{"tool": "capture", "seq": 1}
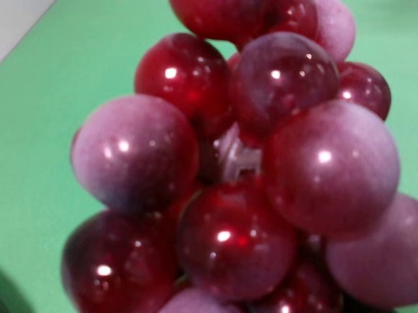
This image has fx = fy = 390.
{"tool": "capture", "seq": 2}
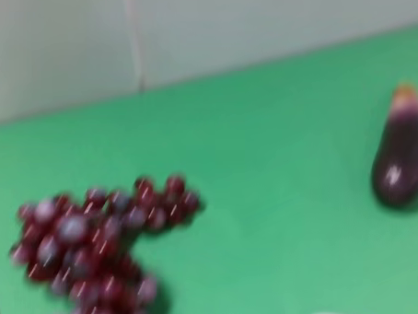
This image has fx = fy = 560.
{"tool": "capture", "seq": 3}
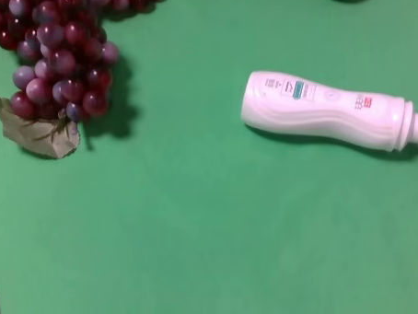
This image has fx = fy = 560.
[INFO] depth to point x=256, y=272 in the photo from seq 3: 34 cm
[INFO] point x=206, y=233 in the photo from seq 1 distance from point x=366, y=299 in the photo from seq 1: 3 cm
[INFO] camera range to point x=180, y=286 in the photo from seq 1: 9 cm
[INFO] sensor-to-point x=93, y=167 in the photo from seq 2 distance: 46 cm
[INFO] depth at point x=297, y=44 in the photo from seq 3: 43 cm
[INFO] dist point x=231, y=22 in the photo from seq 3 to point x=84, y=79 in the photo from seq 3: 13 cm
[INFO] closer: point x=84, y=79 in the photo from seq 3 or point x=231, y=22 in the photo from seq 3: point x=84, y=79 in the photo from seq 3
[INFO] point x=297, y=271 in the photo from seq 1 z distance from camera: 9 cm
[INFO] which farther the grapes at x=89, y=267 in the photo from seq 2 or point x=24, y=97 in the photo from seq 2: point x=24, y=97 in the photo from seq 2
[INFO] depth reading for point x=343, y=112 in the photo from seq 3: 36 cm
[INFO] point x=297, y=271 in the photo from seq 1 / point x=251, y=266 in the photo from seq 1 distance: 2 cm
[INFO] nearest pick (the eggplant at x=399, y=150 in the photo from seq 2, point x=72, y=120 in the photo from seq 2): the eggplant at x=399, y=150 in the photo from seq 2
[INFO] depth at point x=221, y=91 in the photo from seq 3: 41 cm
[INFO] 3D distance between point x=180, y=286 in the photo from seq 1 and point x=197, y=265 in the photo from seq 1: 1 cm
